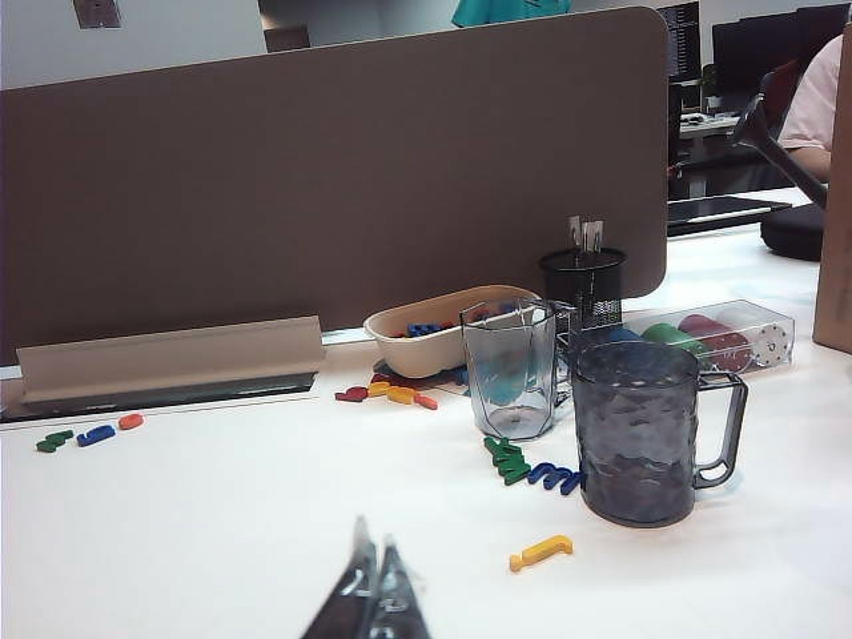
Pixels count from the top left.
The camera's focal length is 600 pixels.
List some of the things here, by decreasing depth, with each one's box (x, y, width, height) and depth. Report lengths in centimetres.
- brown desk divider: [0, 8, 667, 355]; 69.3 cm
- black mesh pen holder: [539, 248, 88, 81]; 62.6 cm
- beige plastic bowl: [363, 285, 176, 93]; 59.2 cm
- clear plastic box: [570, 300, 225, 73]; 55.2 cm
- clear glass mug: [459, 298, 116, 143]; 47.1 cm
- dark gray plastic mug: [572, 341, 175, 186]; 35.7 cm

